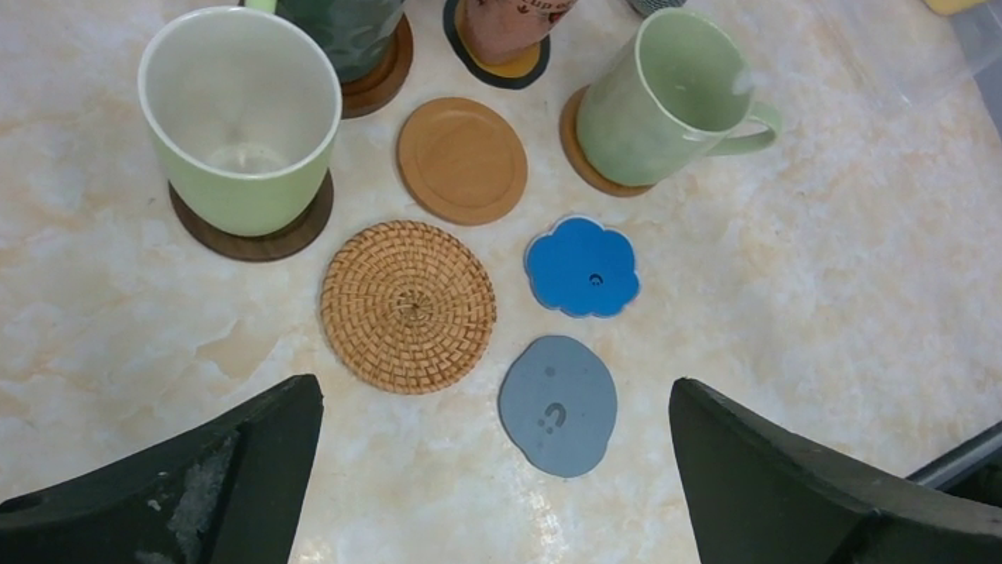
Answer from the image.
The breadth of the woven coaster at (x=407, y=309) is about 11 cm.
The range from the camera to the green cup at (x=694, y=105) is 42 cm.
